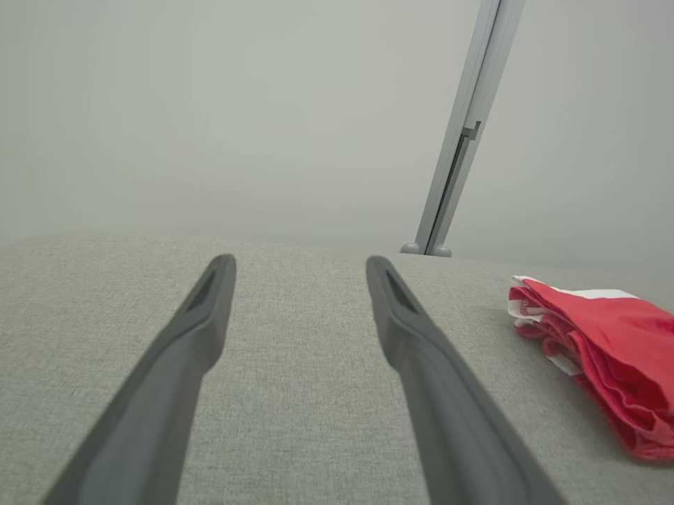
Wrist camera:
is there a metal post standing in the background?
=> yes, there is
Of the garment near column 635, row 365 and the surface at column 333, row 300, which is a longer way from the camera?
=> surface at column 333, row 300
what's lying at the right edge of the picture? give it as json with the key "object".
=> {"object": "folded red and white cloth"}
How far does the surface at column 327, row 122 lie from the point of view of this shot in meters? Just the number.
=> 0.634
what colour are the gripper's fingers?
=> the gripper's fingers are grey.
